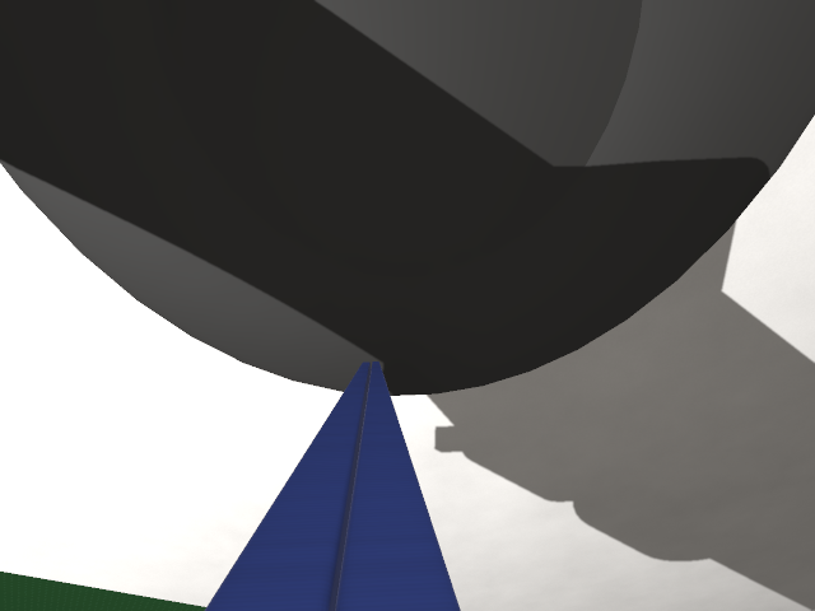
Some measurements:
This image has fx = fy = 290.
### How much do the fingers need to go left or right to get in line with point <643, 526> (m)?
0.17 meters to the right

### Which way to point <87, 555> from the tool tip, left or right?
left

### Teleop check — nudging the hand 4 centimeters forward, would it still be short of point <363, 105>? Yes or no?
no

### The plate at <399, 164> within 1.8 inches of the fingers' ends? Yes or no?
no

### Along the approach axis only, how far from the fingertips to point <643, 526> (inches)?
1 inch

